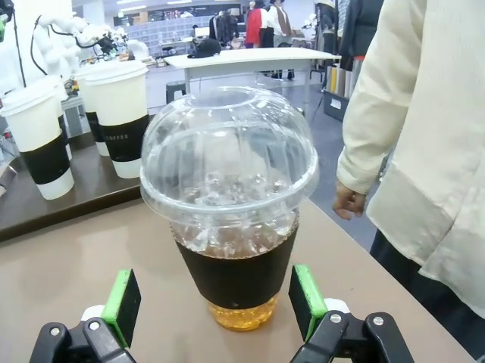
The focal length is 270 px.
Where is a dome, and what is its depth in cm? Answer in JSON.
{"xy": [229, 158], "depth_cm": 10.9}
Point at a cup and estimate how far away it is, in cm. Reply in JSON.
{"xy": [118, 87], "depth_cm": 30.9}
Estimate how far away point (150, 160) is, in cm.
12.3
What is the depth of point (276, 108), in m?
0.120
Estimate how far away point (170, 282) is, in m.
0.248
